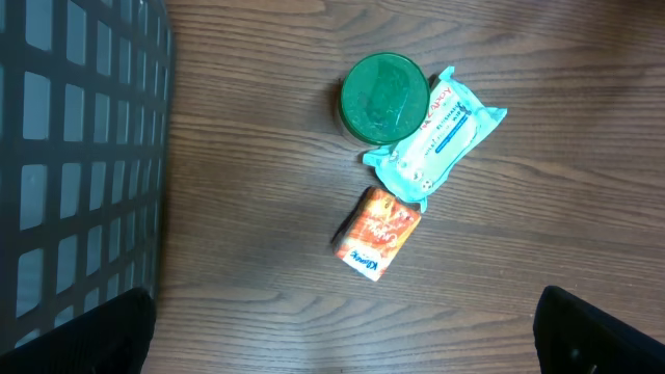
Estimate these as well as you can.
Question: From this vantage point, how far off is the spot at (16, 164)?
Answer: Roughly 13.1 centimeters.

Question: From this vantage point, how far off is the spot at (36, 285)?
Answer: Roughly 14.9 centimeters.

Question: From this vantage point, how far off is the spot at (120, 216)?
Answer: Roughly 22.2 centimeters.

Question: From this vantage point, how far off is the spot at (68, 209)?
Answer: Roughly 16.6 centimeters.

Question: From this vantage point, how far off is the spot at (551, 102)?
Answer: Roughly 33.6 centimeters.

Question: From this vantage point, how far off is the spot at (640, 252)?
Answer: Roughly 35.5 centimeters.

